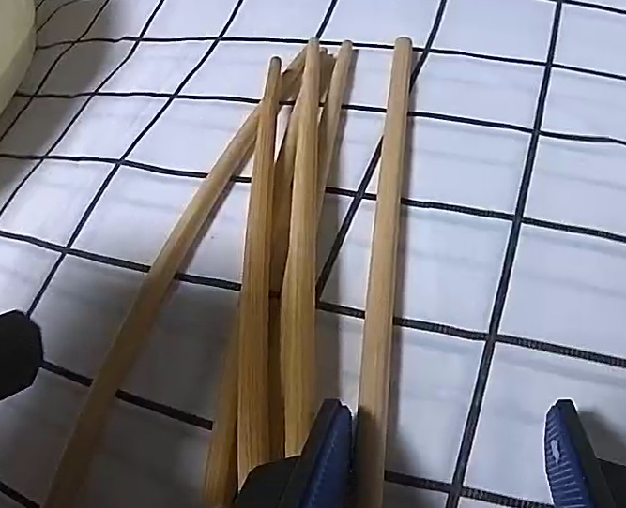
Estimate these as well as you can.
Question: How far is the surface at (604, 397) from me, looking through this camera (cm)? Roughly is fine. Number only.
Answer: 12

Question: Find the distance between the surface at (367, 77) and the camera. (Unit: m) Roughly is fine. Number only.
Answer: 0.21

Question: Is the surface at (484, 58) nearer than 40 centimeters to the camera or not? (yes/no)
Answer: Yes

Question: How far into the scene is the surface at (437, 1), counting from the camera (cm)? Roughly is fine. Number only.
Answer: 22

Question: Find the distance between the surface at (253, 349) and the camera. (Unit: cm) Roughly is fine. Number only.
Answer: 14

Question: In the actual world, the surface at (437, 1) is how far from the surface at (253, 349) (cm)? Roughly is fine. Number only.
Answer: 16

